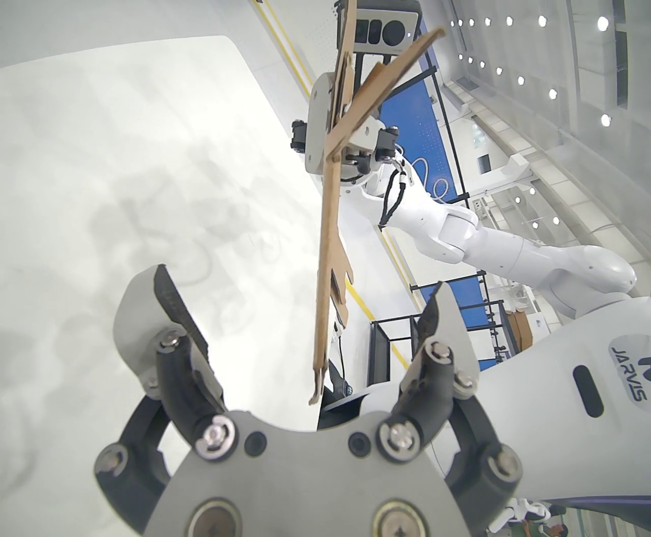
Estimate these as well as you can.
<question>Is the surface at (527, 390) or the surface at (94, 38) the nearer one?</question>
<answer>surface at (527, 390)</answer>
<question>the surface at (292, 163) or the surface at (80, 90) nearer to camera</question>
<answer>surface at (80, 90)</answer>
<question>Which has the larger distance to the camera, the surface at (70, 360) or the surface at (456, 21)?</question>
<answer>surface at (456, 21)</answer>
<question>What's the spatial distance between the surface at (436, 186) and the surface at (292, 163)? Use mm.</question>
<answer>2947</answer>
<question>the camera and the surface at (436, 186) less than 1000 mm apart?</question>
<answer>No.</answer>
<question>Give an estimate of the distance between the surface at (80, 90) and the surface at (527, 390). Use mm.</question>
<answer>705</answer>
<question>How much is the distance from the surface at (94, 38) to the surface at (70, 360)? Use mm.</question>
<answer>1326</answer>
